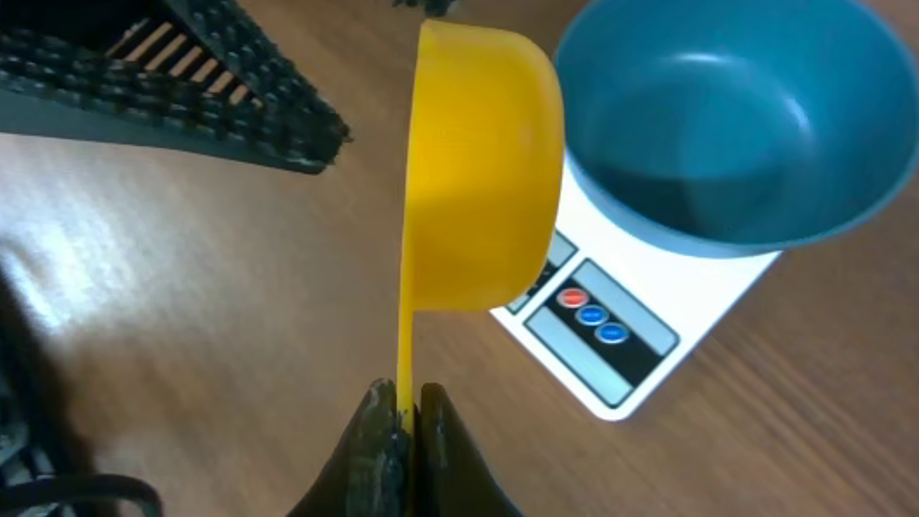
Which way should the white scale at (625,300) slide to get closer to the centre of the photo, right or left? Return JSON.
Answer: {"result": "left"}
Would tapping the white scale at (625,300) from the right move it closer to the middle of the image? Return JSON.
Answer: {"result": "yes"}
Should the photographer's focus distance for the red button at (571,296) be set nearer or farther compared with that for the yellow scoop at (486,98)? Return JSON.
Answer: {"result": "farther"}
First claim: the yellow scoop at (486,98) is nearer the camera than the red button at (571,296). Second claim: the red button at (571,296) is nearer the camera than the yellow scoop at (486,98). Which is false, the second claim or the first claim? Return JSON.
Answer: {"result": "the second claim"}
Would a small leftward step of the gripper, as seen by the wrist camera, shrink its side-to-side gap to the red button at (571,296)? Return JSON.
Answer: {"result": "no"}
